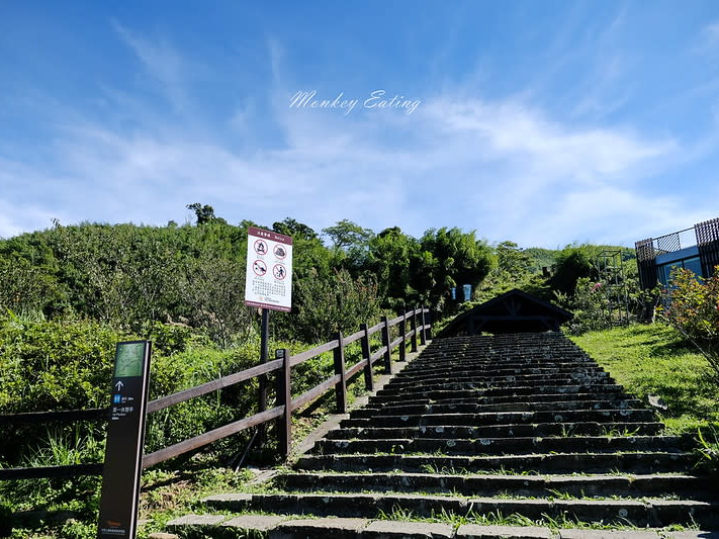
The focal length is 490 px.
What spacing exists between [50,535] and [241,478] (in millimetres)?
1688

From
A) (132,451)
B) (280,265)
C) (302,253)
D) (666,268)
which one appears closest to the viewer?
(132,451)

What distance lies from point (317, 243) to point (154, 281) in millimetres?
23642

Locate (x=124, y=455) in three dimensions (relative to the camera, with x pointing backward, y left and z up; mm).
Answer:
(-3620, 1737, -1378)

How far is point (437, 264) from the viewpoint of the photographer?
30.1 m

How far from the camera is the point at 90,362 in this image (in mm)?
5787

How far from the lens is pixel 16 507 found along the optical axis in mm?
4259

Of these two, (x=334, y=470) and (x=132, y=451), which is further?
(x=334, y=470)

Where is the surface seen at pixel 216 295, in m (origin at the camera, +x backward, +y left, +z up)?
(-15.73, 4.59, -0.85)

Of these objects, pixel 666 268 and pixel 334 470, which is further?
pixel 666 268

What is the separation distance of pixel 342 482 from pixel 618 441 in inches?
108

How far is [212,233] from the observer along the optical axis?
34.6 metres

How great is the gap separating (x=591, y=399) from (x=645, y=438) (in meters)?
1.65

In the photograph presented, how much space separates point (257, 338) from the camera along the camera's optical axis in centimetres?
1343

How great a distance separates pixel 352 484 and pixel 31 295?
1481cm

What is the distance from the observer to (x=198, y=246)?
2994 centimetres

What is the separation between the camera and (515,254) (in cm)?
4097

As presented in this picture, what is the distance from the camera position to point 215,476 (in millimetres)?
5053

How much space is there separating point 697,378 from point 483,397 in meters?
4.56

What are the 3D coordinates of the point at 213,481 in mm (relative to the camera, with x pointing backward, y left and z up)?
(-4956, 1477, -2153)

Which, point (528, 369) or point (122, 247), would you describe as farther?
point (122, 247)

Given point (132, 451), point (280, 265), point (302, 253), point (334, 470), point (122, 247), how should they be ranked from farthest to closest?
point (302, 253) > point (122, 247) > point (280, 265) > point (334, 470) > point (132, 451)

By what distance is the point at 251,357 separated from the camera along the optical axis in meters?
6.87
